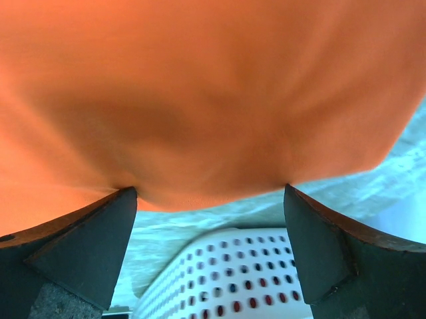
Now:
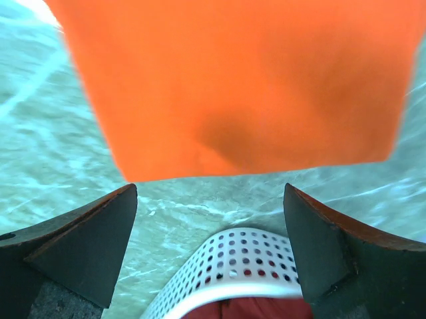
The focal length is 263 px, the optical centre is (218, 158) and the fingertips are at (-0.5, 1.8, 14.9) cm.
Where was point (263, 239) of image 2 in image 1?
[248, 246]
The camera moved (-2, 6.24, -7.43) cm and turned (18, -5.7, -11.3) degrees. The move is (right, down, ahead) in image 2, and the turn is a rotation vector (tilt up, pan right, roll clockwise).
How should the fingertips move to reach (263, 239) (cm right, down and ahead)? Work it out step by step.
In image 1: (248, 246)
Lens distortion: small
Corrected for the turn = (248, 246) rotated by (-18, 5.7, 11.3) degrees = (252, 363)
Disparity in y = 363 − 239 = 124 px
Pixels from centre = 363 − 158 = 205 px
Depth = (focal length × move down − pixels from centre × move ahead) ÷ disparity = (263 × 6.24 − 205 × (-7.43)) ÷ 124 = (1641.12 − (-1523.15)) ÷ 124 = 3164.27 ÷ 124 = 25.5 cm
Right of the camera ≈ 4.4 cm
Down from the camera ≈ 8.0 cm
Offset = (right, down, depth) − fingertips = (4.4, 8.0, 25.5) − (-0.5, 1.8, 14.9) = (4.9, 6.2, 10.6) cm
Between the fingers? no
